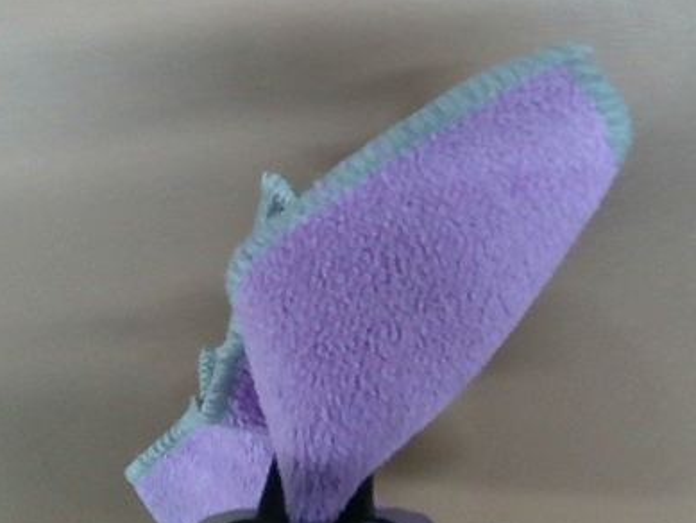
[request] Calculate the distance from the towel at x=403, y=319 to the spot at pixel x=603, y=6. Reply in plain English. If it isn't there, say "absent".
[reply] Just about 12.6 cm.
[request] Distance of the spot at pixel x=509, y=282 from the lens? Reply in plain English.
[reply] It's about 13.1 cm away.
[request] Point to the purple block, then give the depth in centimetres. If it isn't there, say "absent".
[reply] absent
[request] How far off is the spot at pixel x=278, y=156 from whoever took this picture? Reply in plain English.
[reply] The spot at pixel x=278, y=156 sits about 22.7 cm away.
